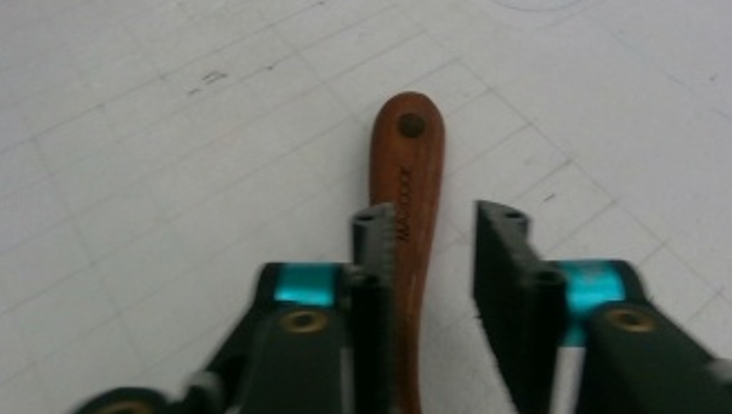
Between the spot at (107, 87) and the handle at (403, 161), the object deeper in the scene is the spot at (107, 87).
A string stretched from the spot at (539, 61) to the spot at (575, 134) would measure 3.6 cm.
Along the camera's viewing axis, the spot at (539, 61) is 18.3 cm out.
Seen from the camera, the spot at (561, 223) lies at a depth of 14.7 cm.
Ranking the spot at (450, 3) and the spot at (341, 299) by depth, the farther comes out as the spot at (450, 3).
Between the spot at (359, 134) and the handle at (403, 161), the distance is 3.0 cm.
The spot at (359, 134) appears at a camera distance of 16.7 cm.
